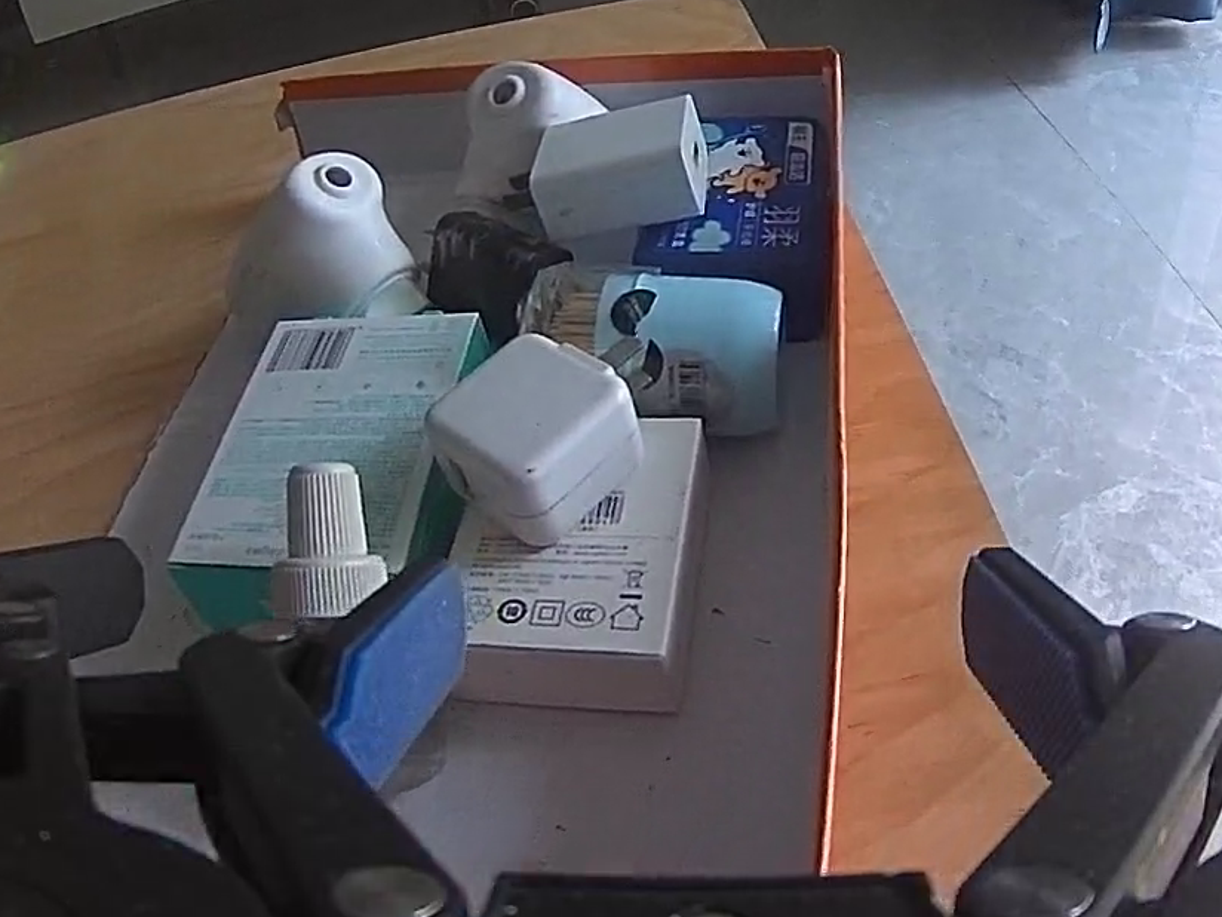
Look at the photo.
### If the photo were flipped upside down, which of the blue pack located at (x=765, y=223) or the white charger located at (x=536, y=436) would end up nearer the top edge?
the white charger

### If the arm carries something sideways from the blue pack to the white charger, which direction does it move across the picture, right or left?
left

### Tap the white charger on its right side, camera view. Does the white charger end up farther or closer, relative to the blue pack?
farther

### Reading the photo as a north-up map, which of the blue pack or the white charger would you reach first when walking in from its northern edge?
the blue pack

